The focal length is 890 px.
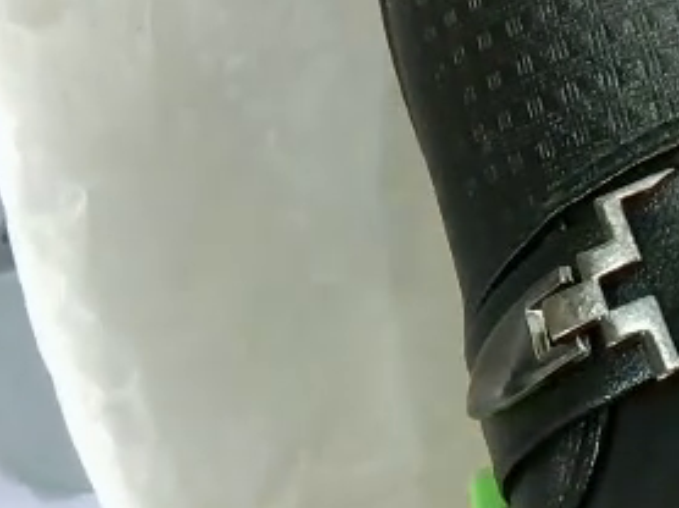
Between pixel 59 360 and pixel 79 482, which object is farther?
pixel 79 482

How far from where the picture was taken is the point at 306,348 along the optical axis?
22.3 cm

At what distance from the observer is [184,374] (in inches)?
7.24

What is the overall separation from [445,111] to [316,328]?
108 mm

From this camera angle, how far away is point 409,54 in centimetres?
13.7

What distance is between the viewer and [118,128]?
0.168m

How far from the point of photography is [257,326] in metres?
0.206

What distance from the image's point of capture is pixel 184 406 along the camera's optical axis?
184mm

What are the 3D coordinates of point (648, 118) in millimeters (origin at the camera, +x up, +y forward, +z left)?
(16, 100, -36)

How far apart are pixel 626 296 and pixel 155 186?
0.107 m

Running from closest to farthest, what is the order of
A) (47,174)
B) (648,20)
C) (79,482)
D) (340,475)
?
(648,20) < (47,174) < (340,475) < (79,482)

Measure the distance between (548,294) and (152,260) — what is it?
9.4cm

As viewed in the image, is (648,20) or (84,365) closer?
(648,20)

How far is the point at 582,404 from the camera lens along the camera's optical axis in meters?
0.102

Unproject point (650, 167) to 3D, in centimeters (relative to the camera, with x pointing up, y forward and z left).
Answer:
(1.0, 9.9, -3.6)

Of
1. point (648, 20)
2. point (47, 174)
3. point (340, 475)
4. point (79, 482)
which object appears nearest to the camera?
point (648, 20)

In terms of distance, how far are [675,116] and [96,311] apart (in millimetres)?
110

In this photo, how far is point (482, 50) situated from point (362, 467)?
0.160 meters

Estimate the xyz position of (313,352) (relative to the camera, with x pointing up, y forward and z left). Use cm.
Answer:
(-2.5, 22.6, 0.7)

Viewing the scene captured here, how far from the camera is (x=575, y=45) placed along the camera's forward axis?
107mm

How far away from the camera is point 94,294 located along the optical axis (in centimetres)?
16.3

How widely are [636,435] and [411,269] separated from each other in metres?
0.154

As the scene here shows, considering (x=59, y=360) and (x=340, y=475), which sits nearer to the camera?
(x=59, y=360)
